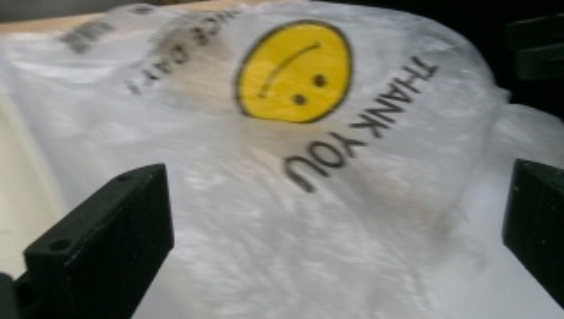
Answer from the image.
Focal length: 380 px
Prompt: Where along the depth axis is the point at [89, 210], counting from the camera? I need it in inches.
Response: 3.0

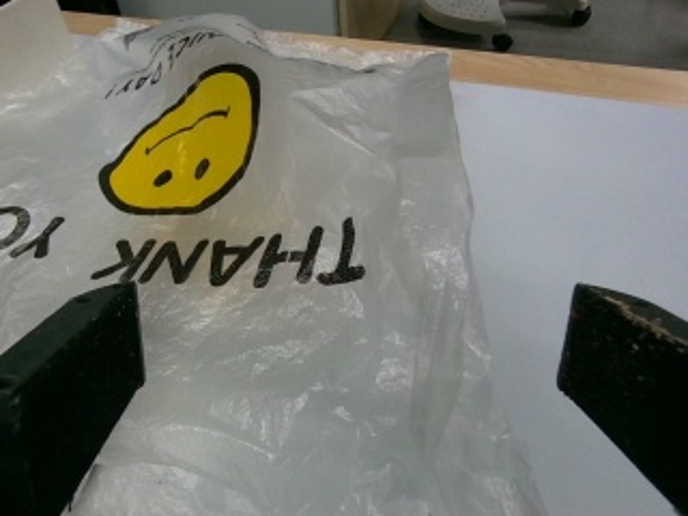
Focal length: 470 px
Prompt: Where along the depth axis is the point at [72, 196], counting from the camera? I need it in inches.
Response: 12.0

